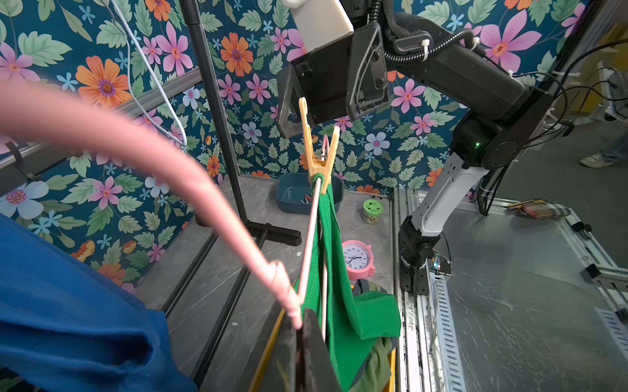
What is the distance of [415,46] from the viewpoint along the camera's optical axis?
0.276 m

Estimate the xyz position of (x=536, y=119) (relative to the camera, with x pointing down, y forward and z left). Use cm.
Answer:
(-11.5, 34.4, -36.6)

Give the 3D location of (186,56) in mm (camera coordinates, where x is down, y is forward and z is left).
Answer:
(-437, 721, 385)

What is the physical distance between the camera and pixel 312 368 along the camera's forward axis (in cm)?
6.4

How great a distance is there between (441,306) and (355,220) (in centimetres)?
34.5

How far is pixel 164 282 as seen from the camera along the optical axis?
659mm

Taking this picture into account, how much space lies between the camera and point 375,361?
0.426m

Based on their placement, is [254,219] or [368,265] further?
[254,219]

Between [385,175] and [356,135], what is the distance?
0.203 meters

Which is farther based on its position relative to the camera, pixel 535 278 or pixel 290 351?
pixel 535 278

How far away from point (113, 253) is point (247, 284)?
36.3 cm

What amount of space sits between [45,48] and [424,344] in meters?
0.978

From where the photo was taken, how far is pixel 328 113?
0.257 meters

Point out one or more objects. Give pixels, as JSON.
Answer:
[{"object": "pink hanger", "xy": [276, 271]}]

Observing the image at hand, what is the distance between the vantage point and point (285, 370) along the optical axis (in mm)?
62

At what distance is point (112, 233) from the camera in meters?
0.584

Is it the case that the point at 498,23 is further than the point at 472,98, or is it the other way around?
the point at 498,23

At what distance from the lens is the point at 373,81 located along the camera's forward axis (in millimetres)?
230
